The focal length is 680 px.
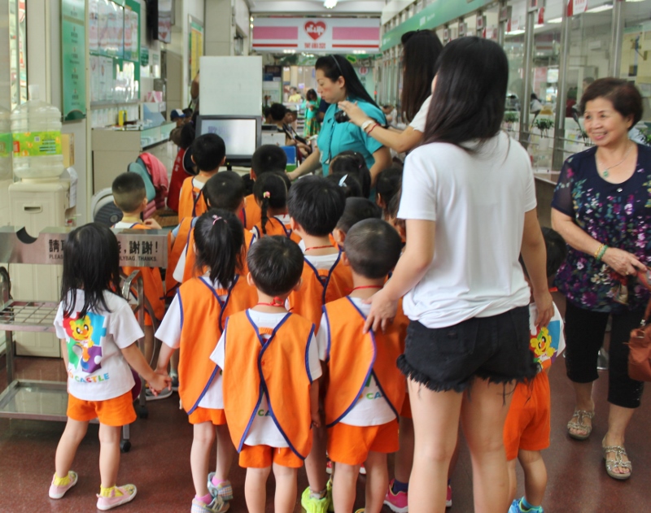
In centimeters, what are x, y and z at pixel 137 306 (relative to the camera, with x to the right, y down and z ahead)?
(-78, 21, 282)

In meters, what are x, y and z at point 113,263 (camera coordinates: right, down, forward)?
(-0.70, 0.02, 2.26)

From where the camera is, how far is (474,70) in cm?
163

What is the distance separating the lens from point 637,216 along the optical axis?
2.61m

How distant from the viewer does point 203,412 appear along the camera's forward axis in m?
2.25

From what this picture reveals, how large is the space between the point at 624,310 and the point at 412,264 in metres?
1.49

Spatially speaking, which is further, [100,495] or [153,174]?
[153,174]

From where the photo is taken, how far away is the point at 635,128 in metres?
4.59

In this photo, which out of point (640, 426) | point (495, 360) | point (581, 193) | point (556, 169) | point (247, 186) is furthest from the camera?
point (556, 169)

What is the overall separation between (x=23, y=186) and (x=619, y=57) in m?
4.27

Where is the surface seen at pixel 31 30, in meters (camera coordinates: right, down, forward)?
(-1.61, -1.24, 3.73)

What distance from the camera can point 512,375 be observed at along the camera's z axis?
1745 millimetres

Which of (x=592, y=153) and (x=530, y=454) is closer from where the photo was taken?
(x=530, y=454)

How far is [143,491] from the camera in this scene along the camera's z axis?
250 cm

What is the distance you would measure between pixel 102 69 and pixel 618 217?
5.29 m

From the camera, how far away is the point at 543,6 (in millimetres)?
6879

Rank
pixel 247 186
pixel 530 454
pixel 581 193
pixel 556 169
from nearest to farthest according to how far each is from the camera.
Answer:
pixel 530 454 < pixel 581 193 < pixel 247 186 < pixel 556 169

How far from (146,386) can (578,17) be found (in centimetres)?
496

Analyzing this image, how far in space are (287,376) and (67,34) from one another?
299cm

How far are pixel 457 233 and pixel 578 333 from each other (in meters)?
1.53

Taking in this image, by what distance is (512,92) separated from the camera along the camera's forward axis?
800 centimetres

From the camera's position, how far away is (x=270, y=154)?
3795mm

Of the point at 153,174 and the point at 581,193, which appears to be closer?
the point at 581,193
